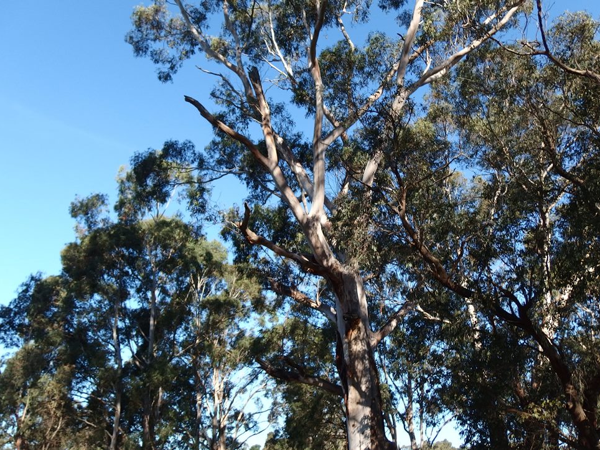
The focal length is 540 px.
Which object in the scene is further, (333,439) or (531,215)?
(333,439)

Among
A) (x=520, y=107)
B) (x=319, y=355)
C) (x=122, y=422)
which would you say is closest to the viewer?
(x=520, y=107)

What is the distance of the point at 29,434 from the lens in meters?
16.3

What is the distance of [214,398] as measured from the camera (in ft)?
57.2

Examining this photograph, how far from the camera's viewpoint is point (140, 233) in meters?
18.6

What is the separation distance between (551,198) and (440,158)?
76.8 inches

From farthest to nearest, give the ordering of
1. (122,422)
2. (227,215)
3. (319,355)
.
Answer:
1. (122,422)
2. (319,355)
3. (227,215)

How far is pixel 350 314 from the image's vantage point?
27.5 feet

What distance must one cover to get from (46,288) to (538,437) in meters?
16.9

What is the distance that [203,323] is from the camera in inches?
711

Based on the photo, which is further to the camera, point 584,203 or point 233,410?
point 233,410

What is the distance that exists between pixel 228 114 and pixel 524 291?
711cm

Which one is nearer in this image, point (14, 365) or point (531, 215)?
point (531, 215)

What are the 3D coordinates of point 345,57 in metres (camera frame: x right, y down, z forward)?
(0.90, -3.33, 10.76)

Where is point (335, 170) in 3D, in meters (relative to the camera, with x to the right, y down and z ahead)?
(0.75, -1.14, 11.27)

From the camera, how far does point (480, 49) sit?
9.37 metres

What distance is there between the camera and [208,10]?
12.0 m

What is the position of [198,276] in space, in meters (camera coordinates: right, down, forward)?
(-3.49, 1.77, 18.50)

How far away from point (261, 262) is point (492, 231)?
5.37 metres

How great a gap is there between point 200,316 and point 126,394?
3.34 meters

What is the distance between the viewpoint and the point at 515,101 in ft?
27.0

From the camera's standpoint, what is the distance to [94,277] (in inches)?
722

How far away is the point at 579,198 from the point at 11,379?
1708cm
